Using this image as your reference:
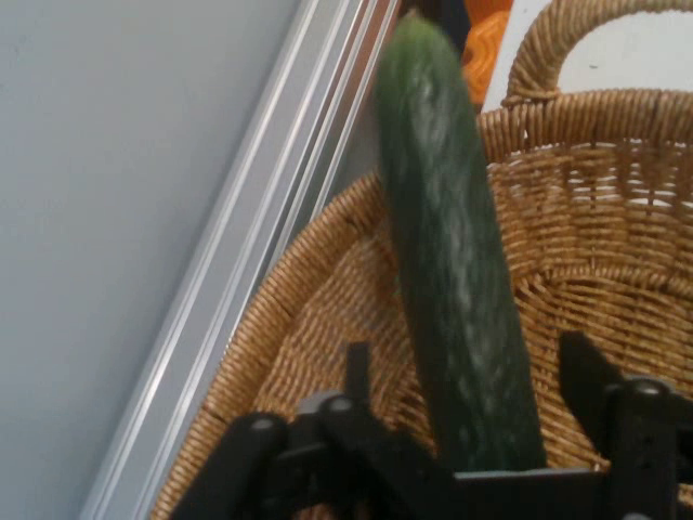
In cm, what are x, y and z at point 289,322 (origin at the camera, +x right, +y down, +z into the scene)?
(-2.5, 2.8, 28.9)

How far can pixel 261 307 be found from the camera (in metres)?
0.285

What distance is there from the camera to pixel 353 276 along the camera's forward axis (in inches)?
11.55

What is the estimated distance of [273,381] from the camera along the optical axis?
283 mm

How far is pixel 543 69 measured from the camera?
26.3 centimetres

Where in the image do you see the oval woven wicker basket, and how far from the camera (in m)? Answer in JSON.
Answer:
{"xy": [326, 282], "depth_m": 0.294}

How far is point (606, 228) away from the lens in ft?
0.943

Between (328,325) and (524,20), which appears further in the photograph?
(524,20)

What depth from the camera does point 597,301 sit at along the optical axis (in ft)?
0.948

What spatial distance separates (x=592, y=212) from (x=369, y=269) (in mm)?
101

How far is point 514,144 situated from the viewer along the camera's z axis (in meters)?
0.284

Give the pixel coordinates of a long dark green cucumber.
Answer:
[449, 239]

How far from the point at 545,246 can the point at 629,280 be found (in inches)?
1.49

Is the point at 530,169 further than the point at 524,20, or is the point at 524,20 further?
the point at 524,20

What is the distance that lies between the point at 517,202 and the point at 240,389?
5.81 inches

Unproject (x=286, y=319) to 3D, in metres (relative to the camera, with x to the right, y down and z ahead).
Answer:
(-0.027, 0.026, 0.288)

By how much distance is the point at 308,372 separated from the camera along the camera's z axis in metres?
0.286

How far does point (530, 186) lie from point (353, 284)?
90 millimetres
